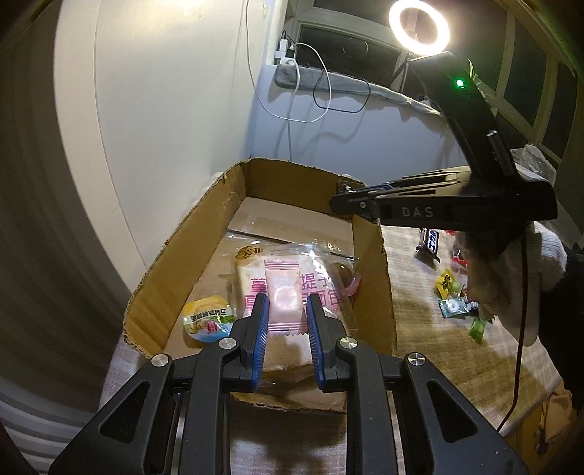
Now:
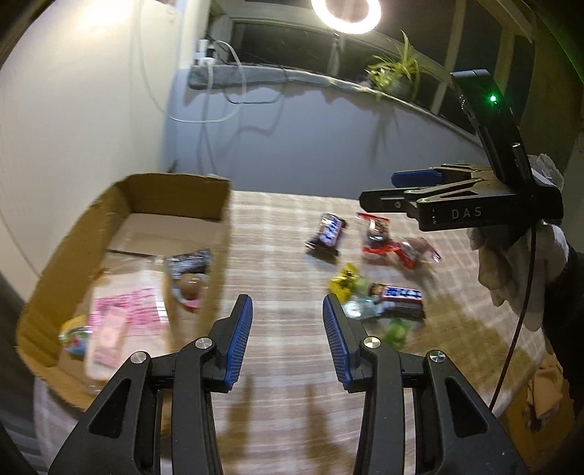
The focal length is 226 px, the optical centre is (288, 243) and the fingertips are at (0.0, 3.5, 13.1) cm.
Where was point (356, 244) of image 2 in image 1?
[445, 255]
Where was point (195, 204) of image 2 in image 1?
[320, 199]
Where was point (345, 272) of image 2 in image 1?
[444, 275]
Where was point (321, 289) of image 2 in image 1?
[428, 287]
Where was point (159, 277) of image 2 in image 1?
[320, 262]
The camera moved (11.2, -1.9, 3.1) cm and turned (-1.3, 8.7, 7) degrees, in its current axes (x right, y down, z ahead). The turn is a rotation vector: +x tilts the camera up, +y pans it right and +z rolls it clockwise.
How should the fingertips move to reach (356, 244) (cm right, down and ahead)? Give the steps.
Match in image 1: (445, 255)
Lens distortion: too large to triangulate
Estimated depth ≈ 30.4 cm
Right of the camera ≈ 9.4 cm
Down from the camera ≈ 0.2 cm
From the fingertips = (right, down, depth) − fingertips = (9.4, 0.2, 30.4) − (0.0, 3.5, 13.1) = (9.4, -3.3, 17.3) cm
Would the fingertips close on that exact spot? no
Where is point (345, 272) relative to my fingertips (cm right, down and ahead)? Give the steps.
Match in image 1: (444, 275)
Lens distortion: too large to triangulate
Estimated depth ≈ 25.3 cm
Right of the camera ≈ 6.6 cm
Down from the camera ≈ 3.3 cm
From the fingertips = (right, down, depth) − fingertips = (6.6, 3.3, 25.3) − (0.0, 3.5, 13.1) = (6.6, -0.2, 12.2) cm
Would the fingertips close on that exact spot? no
